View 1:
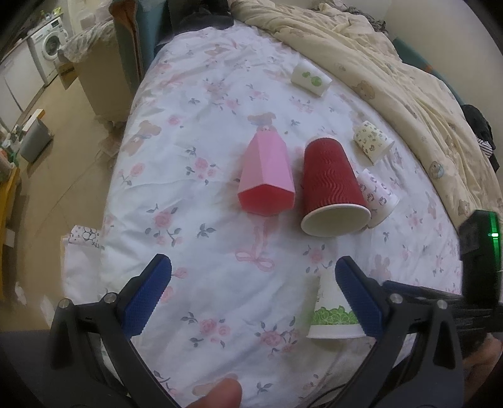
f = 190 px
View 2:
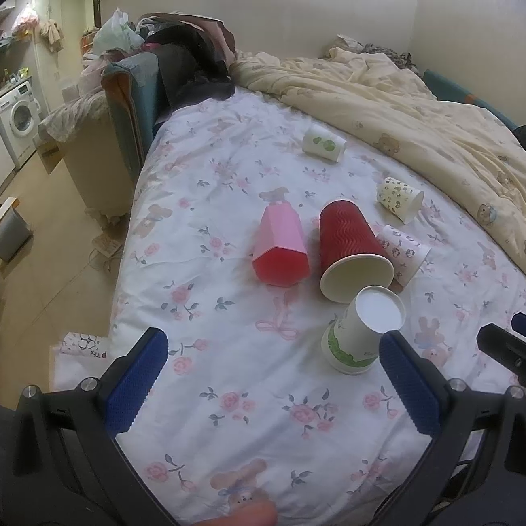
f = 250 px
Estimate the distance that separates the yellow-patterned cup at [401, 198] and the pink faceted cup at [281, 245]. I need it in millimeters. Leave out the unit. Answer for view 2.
254
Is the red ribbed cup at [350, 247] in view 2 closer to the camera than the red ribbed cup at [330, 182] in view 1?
no
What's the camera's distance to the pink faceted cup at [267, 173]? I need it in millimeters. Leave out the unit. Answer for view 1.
198
